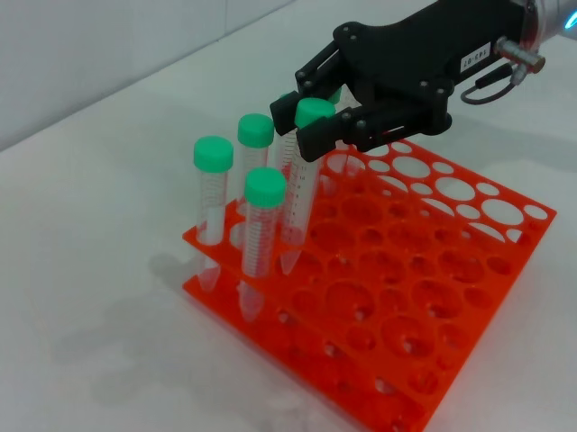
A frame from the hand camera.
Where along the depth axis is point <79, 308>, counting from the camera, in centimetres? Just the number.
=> 33.6
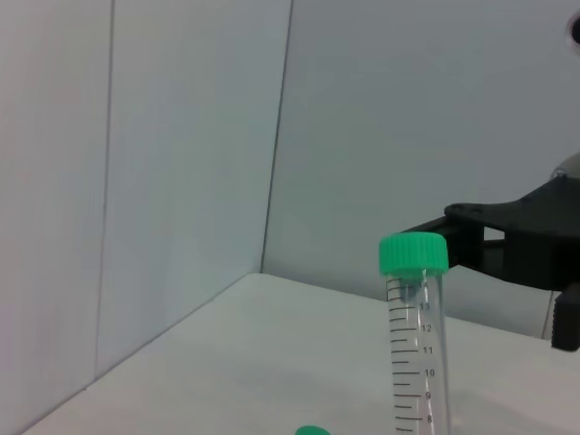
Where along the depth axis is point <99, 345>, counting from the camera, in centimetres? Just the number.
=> 56.5
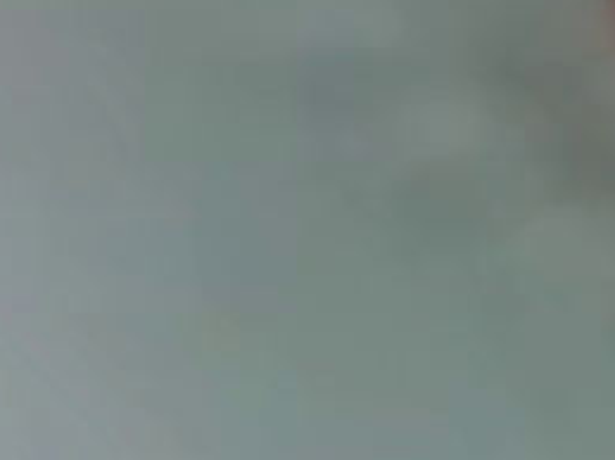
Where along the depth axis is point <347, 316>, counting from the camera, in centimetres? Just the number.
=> 29.2
